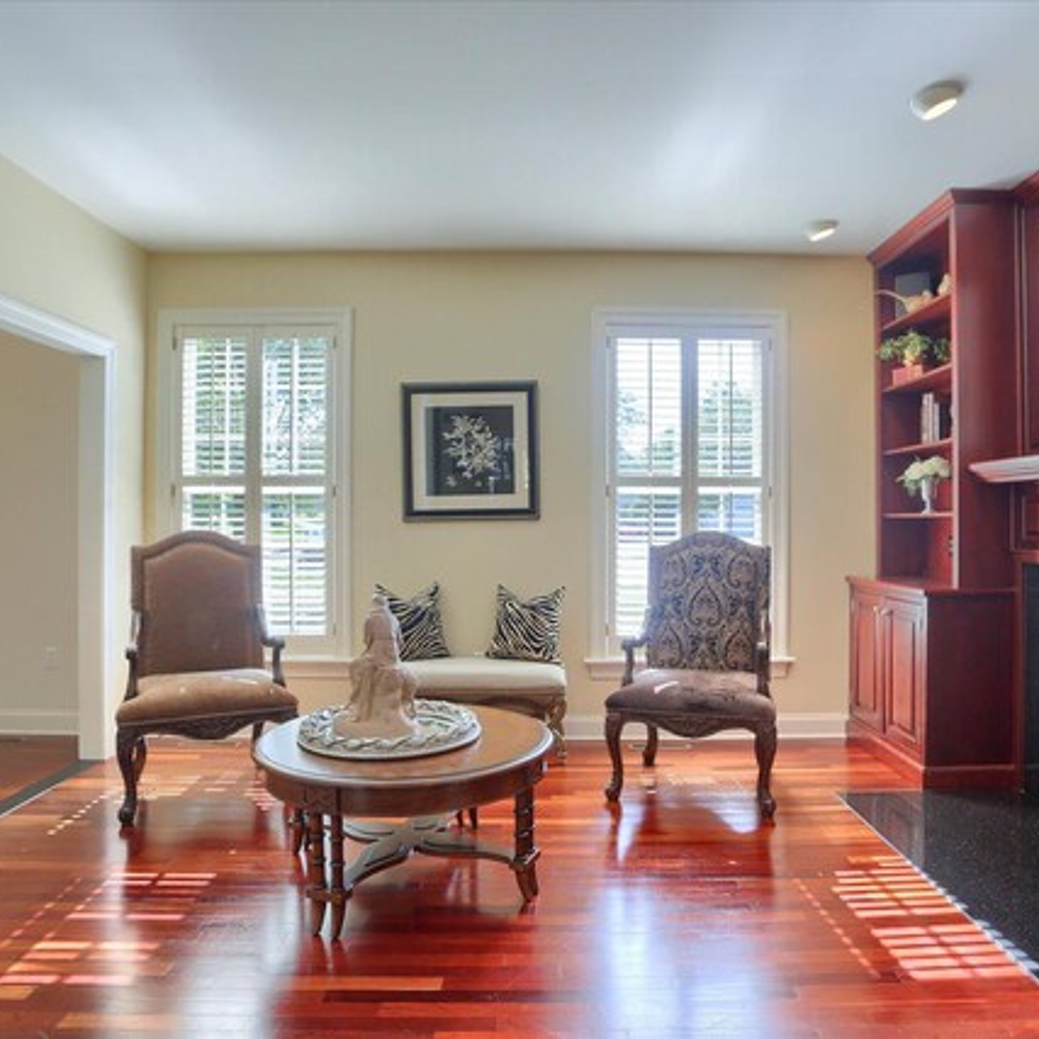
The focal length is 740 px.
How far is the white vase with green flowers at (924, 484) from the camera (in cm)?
376.4
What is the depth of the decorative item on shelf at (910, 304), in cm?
387.8
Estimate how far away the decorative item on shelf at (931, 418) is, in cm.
381.6
